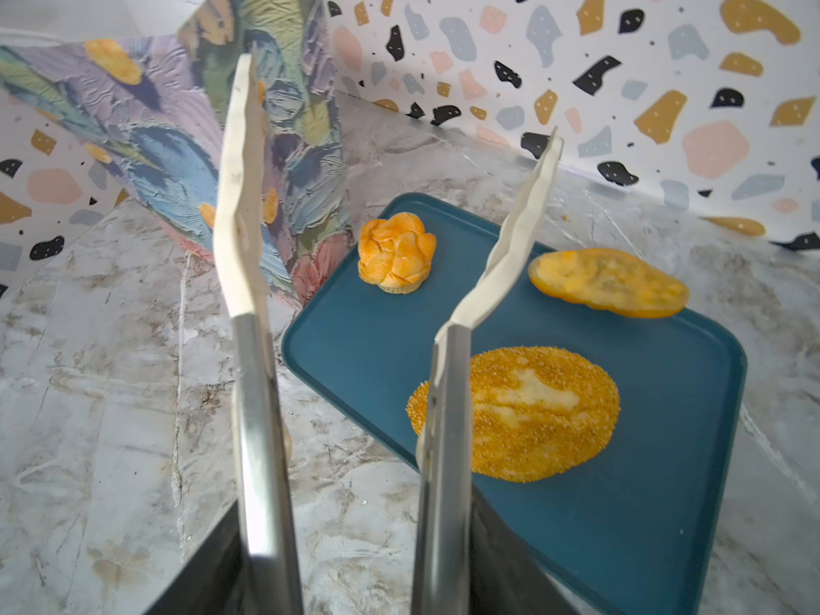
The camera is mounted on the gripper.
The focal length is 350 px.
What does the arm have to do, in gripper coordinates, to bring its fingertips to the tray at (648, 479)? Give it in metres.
Go 0.238 metres to the right, 0.160 metres down and 0.127 metres forward.
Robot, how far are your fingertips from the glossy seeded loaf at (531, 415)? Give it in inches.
Around 8.1 inches, I'd say.
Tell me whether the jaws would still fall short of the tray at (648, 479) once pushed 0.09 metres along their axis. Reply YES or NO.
YES
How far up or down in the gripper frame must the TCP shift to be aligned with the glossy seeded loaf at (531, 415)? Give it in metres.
The gripper should go 0.095 metres down.
